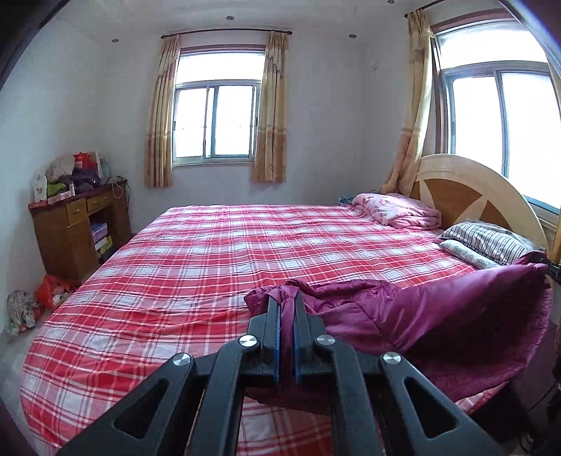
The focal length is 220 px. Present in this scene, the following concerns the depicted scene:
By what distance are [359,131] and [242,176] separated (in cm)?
153.8

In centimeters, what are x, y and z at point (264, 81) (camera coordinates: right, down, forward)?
(-19.7, -174.2, 186.5)

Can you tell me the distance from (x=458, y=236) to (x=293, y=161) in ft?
6.181

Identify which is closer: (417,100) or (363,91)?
(417,100)

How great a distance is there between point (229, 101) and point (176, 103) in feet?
2.079

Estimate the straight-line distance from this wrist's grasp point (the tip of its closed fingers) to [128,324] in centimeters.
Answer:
45.0

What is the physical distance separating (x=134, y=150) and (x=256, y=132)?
144.8cm

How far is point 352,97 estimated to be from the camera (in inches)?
83.99

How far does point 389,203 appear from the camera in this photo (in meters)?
1.300

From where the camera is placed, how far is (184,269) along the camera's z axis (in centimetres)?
64.6

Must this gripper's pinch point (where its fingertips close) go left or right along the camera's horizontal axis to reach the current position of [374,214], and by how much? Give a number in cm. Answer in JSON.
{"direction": "right", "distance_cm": 60.8}

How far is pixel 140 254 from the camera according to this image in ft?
2.319

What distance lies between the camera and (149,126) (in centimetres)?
177.2

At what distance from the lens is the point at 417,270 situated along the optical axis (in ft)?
2.287

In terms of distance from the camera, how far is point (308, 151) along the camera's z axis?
90.65 inches

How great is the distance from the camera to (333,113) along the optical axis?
2185 mm

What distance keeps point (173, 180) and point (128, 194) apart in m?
0.623

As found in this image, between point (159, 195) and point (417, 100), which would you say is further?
point (159, 195)

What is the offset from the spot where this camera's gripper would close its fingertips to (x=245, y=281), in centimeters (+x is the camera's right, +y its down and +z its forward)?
(-10.9, 7.9, 48.5)

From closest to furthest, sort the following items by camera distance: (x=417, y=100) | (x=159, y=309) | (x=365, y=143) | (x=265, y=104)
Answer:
(x=159, y=309)
(x=417, y=100)
(x=265, y=104)
(x=365, y=143)

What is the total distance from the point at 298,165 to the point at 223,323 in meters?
2.191

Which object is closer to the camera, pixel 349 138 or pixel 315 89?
pixel 315 89

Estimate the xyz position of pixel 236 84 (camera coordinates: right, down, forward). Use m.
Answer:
(-0.532, -1.802, 1.943)

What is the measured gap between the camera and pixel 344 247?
0.876m

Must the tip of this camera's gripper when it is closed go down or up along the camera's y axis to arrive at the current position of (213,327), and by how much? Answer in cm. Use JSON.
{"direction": "down", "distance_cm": 15.0}

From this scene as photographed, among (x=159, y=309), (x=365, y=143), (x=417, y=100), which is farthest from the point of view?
(x=365, y=143)

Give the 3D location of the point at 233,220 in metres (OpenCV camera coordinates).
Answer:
(-0.276, -0.120, 1.182)
